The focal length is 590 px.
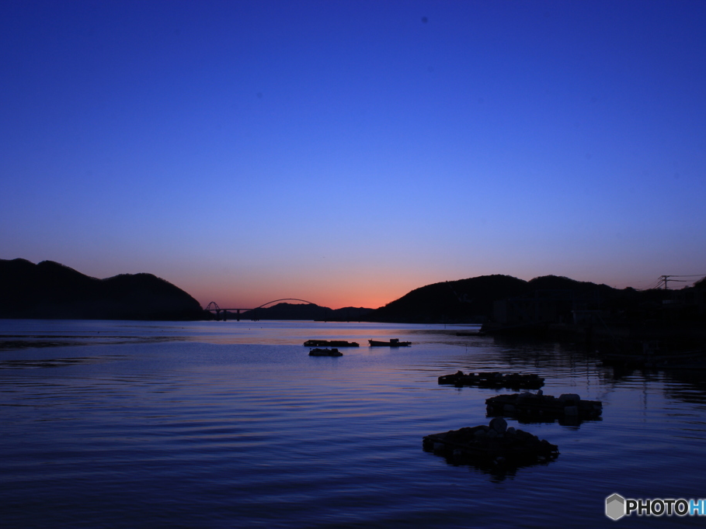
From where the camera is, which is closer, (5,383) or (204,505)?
(204,505)

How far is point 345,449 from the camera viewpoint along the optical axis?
2037 centimetres

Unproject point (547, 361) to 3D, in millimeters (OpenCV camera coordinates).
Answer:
(22148, 11114, 67528)

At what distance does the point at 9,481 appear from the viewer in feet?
52.6

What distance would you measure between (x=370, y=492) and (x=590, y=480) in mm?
6561

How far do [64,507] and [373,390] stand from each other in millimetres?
27199

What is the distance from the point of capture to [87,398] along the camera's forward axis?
3355 cm

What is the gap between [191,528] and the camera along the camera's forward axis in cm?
1265

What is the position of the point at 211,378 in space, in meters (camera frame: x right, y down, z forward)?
(-11.19, 9.09, 46.58)

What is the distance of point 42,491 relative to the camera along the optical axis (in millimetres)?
15142

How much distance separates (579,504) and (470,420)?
1233 cm

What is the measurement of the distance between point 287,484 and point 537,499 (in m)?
6.53

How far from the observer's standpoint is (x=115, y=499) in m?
14.4

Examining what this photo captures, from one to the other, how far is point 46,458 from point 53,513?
19.2ft

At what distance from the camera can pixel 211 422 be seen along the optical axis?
2567 cm

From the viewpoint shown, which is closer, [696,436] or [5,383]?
[696,436]

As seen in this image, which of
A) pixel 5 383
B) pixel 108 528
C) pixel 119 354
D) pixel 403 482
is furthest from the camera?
pixel 119 354

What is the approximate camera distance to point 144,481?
16083 millimetres

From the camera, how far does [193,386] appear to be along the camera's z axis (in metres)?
40.6

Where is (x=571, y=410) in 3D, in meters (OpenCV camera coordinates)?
(10.15, 6.83, 27.67)

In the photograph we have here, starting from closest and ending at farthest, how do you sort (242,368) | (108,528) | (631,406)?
(108,528) < (631,406) < (242,368)

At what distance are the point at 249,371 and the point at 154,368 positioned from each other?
10147 mm

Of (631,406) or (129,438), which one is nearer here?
(129,438)
